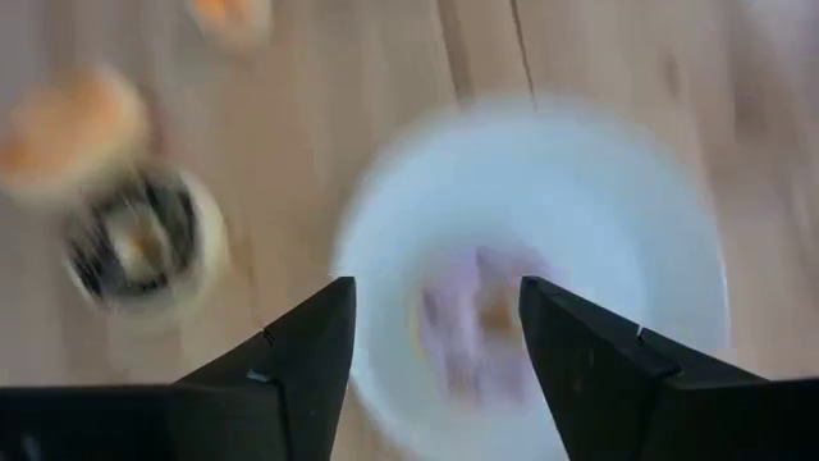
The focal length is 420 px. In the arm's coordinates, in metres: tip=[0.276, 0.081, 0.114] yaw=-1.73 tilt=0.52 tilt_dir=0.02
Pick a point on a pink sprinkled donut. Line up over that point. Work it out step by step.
Pink sprinkled donut: pixel (479, 320)
Where the gripper would land: (449, 294)
Error right in the image ≈ 0.016 m
Error up in the image ≈ -0.014 m
Image right, in the arm's axes = (cos(yaw), sin(yaw)) = (cos(-1.73), sin(-1.73)) = (-0.159, -0.987)
Image up, in the arm's axes = (-sin(yaw), cos(yaw)) = (0.987, -0.159)
Move = error right × image right + error up × image up = 0.016 × (-0.159, -0.987) + (-0.014) × (0.987, -0.159) = (-0.016, -0.014) m
Goal = tip + move = (0.276, 0.081) + (-0.016, -0.014) = (0.260, 0.067) m
Distance to move = √((-0.016)² + (-0.014)²) = 0.021 m
Lined up already (within 0.02 m)? 0.021 ≥ 0.02, so no
